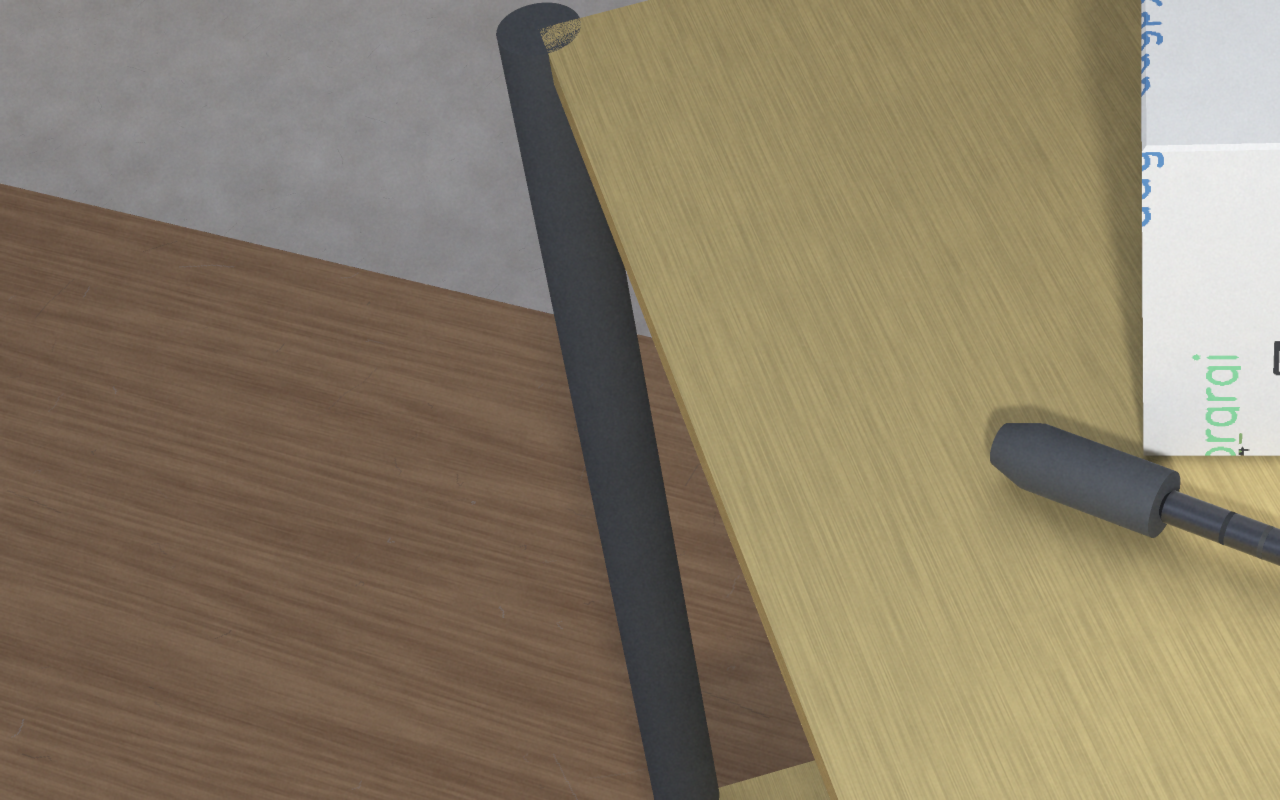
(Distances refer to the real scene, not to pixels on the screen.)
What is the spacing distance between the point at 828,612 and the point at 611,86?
0.552 ft

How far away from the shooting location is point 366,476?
4.667ft

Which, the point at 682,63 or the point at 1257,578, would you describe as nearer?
the point at 1257,578

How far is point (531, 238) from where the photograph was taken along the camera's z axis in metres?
2.618

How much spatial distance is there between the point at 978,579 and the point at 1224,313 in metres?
0.067

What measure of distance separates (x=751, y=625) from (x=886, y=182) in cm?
72.8

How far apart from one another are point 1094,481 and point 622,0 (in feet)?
7.800

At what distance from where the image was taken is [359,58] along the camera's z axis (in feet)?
9.347

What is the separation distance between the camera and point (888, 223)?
598 millimetres

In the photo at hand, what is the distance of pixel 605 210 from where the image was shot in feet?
2.038

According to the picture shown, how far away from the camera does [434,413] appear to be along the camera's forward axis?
1448mm

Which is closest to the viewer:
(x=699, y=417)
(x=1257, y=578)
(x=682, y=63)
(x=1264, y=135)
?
(x=1264, y=135)

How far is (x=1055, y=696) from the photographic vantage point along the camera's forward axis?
1.650 ft

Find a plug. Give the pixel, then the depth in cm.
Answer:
(1120, 488), 52.0 cm

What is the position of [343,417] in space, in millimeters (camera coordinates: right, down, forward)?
(-153, 9, 1455)

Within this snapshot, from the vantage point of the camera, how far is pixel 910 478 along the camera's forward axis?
1.788ft

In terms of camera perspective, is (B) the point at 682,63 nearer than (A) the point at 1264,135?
No

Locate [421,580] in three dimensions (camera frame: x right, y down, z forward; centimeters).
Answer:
(-10.6, 8.7, 136.7)
